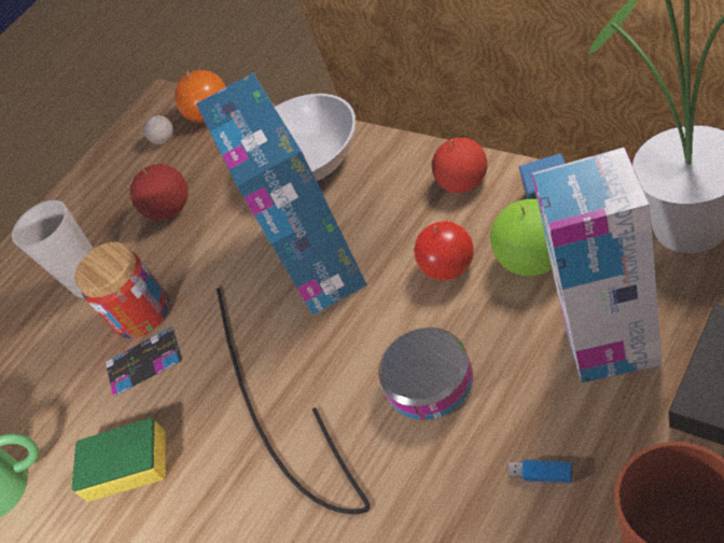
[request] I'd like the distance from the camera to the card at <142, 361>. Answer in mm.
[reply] around 938 mm
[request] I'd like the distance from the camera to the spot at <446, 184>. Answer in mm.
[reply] around 927 mm
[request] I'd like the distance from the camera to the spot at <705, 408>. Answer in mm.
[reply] around 685 mm
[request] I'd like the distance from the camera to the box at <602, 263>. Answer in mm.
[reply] around 639 mm
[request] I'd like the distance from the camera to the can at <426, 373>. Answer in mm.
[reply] around 776 mm
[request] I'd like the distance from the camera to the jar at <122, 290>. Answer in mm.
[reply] around 906 mm
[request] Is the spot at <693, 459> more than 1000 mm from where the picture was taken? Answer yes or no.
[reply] no
